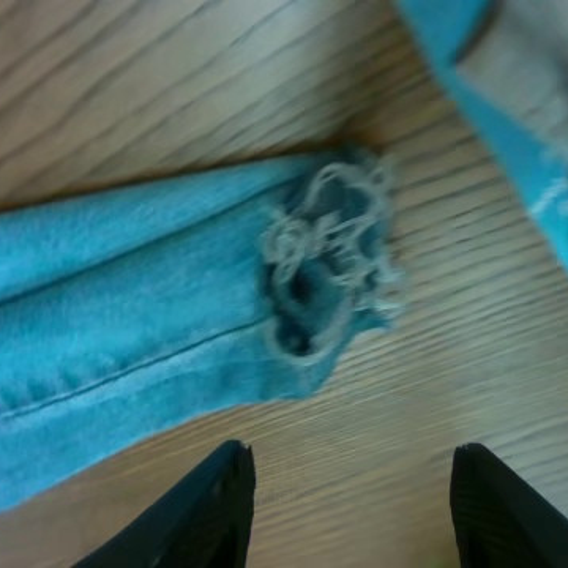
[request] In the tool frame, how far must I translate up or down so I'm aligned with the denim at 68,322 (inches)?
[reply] The gripper should go 1.2 in down.
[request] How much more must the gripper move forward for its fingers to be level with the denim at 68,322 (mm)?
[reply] 108 mm from the fingertips.
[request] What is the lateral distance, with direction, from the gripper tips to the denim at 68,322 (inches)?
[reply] Just about 4.5 in left.
